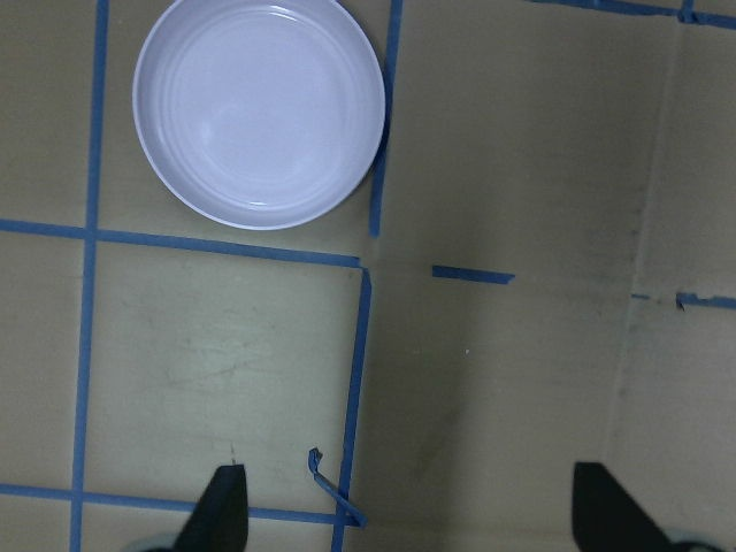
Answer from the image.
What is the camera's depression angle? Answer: About 83 degrees
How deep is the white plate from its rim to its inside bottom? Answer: About 2 centimeters
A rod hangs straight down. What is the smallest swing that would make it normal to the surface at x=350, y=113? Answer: About 16 degrees
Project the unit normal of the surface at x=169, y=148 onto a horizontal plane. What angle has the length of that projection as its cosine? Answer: About 61 degrees
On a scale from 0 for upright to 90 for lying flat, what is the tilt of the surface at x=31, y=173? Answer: About 90 degrees
